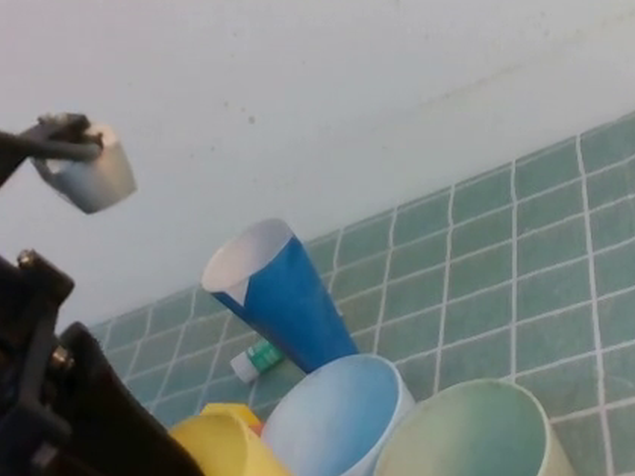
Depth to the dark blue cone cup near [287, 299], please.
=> 494 mm
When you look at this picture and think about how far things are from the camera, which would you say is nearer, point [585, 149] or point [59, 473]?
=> point [59, 473]
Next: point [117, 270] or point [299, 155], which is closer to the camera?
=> point [299, 155]
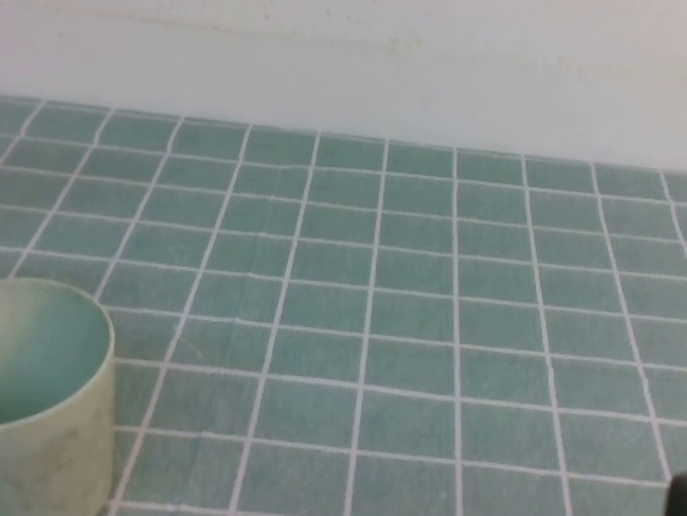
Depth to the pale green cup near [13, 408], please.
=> 381 mm
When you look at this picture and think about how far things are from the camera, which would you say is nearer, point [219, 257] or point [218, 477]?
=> point [218, 477]
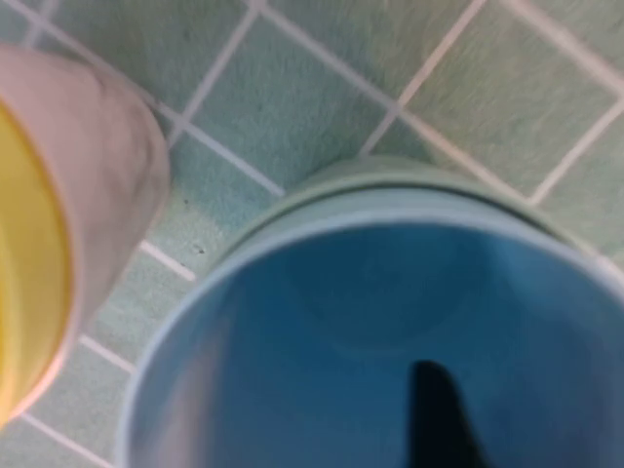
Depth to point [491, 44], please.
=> 161 mm
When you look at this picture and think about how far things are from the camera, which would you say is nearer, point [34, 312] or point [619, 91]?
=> point [34, 312]
